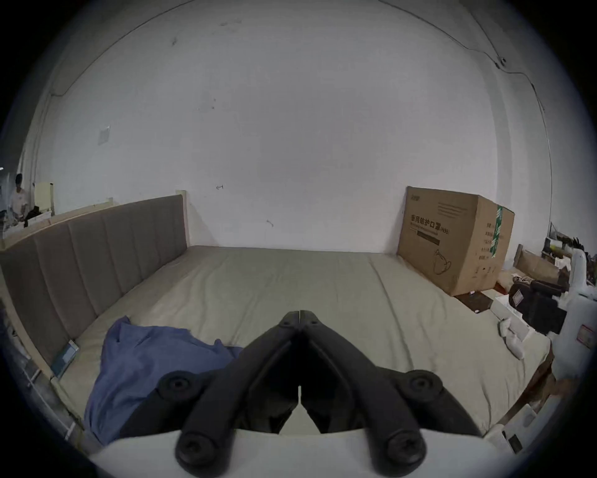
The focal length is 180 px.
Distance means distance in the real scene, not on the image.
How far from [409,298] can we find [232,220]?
1.078 m

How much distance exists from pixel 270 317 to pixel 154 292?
495 mm

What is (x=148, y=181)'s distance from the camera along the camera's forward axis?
960 mm

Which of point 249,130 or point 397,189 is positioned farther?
point 397,189

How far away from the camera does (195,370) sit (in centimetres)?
29.3

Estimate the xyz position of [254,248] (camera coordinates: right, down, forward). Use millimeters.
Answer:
(-289, 54, 1120)

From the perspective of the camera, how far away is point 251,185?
1.030m

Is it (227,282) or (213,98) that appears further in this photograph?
(213,98)

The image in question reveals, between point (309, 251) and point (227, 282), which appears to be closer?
point (227, 282)

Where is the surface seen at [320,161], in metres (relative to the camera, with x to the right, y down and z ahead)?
(0.131, -0.475, 1.004)

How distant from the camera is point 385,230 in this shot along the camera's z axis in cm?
115.4

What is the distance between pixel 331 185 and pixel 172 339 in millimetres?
1082

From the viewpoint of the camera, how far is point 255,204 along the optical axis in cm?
106.7

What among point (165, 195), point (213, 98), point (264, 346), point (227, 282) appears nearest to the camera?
point (264, 346)

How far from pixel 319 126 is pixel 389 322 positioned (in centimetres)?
107.6

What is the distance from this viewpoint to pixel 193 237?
111.0 centimetres

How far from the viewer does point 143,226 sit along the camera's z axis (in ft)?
2.052

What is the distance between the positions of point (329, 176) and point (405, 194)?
570 mm

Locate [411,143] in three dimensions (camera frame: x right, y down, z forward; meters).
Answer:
(0.794, -0.674, 0.960)

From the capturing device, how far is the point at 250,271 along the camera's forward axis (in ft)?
2.668

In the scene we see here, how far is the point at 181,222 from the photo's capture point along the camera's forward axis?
97.3cm

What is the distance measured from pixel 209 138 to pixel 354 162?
3.081 feet

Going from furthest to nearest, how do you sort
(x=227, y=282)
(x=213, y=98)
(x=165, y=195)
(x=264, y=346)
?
(x=165, y=195), (x=213, y=98), (x=227, y=282), (x=264, y=346)
